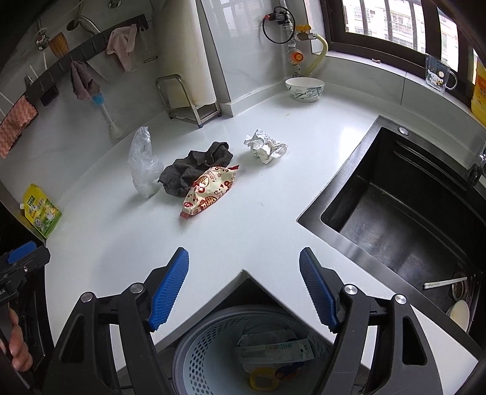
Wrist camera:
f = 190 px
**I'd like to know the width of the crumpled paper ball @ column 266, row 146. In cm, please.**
My estimate is 4.3 cm.

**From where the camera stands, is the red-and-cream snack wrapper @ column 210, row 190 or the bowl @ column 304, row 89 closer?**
The red-and-cream snack wrapper sits closer.

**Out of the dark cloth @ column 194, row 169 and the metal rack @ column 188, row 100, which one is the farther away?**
The metal rack, it's more distant.

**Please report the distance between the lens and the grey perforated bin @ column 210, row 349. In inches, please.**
The depth is 11.4 in.

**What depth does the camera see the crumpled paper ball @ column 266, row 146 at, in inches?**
It's 12.1 in away.

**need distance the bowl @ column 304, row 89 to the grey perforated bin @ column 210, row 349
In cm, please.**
Best guess: 65.6 cm.

